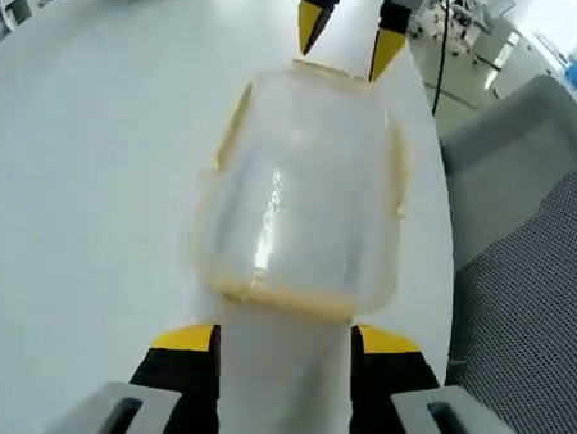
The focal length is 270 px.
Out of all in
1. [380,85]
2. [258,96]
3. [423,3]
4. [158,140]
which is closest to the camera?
[423,3]

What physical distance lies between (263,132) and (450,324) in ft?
0.829

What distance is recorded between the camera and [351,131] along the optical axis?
274 millimetres

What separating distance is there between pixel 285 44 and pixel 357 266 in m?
0.321

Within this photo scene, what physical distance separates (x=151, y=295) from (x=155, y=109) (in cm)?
19.4

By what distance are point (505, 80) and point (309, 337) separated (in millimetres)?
3559

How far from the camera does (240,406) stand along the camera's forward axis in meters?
0.153

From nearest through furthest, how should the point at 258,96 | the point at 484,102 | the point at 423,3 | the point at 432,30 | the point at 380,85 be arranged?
the point at 423,3
the point at 258,96
the point at 380,85
the point at 484,102
the point at 432,30

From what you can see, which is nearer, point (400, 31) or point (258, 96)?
point (400, 31)

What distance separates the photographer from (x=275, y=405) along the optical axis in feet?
0.515

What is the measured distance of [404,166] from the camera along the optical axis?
264 millimetres

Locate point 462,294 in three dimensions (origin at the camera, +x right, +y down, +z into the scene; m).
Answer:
(0.179, 0.083, 0.232)

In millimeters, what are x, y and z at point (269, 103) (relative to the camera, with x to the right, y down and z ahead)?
(-20, -122, 276)

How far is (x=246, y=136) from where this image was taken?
0.250 metres

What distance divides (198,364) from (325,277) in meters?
0.136

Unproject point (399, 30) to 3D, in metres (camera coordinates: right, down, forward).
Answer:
(0.083, -0.137, 0.154)

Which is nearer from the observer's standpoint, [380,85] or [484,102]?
[380,85]

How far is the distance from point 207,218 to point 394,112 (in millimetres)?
253

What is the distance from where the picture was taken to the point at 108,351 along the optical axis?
152 mm

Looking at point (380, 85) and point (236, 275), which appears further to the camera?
point (380, 85)

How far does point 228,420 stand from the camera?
14.7 centimetres

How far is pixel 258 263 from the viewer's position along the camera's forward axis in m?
0.200

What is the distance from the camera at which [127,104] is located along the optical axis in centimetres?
25.3
